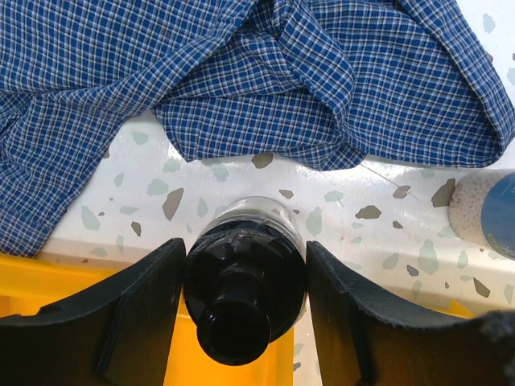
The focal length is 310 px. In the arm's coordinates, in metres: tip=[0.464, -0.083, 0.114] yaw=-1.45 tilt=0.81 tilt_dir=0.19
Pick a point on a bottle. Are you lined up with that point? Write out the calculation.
Bottle: at (245, 277)
Going straight down, the gripper lands at: (245, 247)
Offset right in the picture ~ 0.004 m
Offset up in the picture ~ -0.005 m
Picture right, in the arm's axes = (cos(yaw), sin(yaw)) = (cos(-1.45), sin(-1.45)) = (0.121, -0.993)
Picture up, in the arm's axes = (-sin(yaw), cos(yaw)) = (0.993, 0.121)
Move = offset right * picture right + offset up * picture up = 0.004 * (0.121, -0.993) + (-0.005) * (0.993, 0.121) = (-0.004, -0.005) m
Target = tip + move = (0.464, -0.083) + (-0.004, -0.005) = (0.460, -0.088) m
Distance to move = sqrt((-0.004)**2 + (-0.005)**2) = 0.006 m
Lined up (within 0.02 m)? 0.006 < 0.02, so yes
